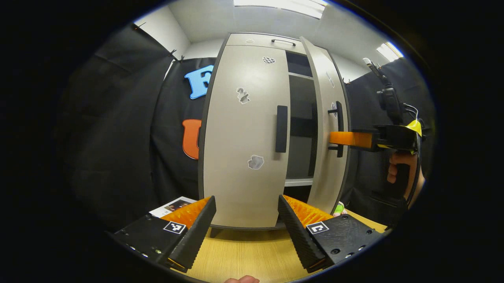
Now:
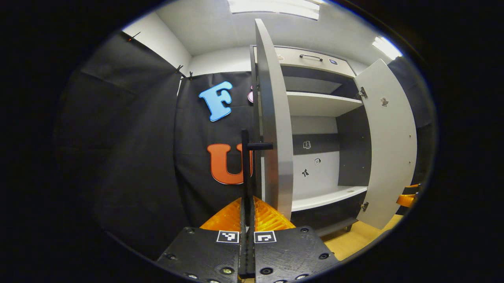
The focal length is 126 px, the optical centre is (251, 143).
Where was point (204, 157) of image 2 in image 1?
[178, 130]
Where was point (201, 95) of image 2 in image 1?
[186, 75]
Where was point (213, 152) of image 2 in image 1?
[187, 126]
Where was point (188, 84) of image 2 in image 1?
[177, 66]
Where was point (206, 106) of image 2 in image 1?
[189, 85]
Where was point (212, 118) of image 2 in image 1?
[192, 96]
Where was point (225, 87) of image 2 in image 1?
[209, 70]
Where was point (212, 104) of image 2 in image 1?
[194, 84]
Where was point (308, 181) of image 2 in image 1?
hidden
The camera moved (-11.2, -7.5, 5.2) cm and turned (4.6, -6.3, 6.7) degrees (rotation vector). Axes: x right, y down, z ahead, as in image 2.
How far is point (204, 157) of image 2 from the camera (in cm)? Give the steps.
In image 1: (178, 130)
Lens distortion: too large to triangulate
Depth by eye ≈ 70.2 cm
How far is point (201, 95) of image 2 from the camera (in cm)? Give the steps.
In image 1: (186, 75)
Lens distortion: too large to triangulate
Depth by eye ≈ 77.2 cm
